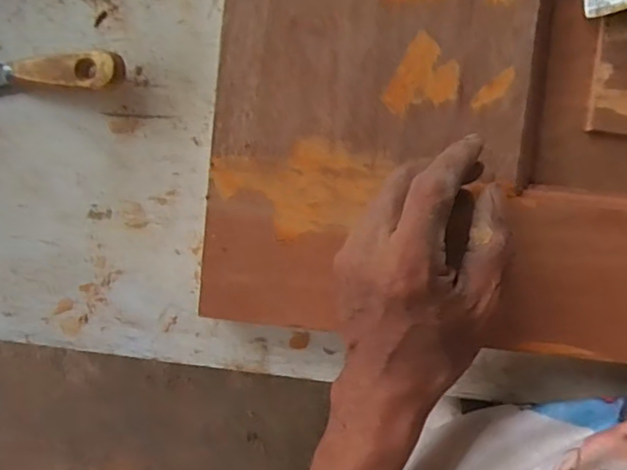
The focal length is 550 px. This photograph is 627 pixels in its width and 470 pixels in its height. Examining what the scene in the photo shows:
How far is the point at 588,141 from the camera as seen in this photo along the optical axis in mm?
353

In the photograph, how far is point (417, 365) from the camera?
0.293 meters

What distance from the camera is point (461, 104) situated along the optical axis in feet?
1.118

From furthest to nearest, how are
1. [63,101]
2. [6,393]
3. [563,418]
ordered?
[6,393], [63,101], [563,418]

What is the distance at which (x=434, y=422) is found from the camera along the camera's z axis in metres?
0.413

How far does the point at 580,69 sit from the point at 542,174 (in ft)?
0.222

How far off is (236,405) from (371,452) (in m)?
1.064

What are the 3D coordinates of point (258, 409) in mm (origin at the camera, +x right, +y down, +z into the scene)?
(-134, 419, 1313)

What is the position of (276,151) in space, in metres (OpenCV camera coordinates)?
(-0.023, -0.052, 0.342)

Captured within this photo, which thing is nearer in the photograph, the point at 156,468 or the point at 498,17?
the point at 498,17

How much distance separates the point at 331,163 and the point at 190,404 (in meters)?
1.088

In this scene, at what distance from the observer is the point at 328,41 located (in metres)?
0.339

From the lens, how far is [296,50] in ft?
1.111

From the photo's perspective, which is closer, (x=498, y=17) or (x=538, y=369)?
(x=498, y=17)

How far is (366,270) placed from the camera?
285mm

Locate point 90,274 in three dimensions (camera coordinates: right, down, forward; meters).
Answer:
(-0.160, 0.028, 0.385)

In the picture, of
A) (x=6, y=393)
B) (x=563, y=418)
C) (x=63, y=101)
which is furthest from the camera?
(x=6, y=393)

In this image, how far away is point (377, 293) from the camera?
0.283 metres

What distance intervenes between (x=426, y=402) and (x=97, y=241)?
9.66 inches

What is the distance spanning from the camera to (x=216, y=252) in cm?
34.6

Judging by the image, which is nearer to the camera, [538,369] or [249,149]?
[249,149]

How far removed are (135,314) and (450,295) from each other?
0.228 meters
